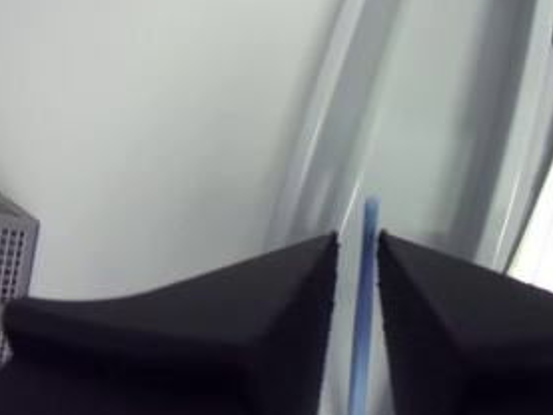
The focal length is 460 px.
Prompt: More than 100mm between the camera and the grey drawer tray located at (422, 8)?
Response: yes

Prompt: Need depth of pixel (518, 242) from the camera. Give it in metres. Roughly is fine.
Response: 0.20m

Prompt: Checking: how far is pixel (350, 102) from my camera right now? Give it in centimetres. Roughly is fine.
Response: 21cm

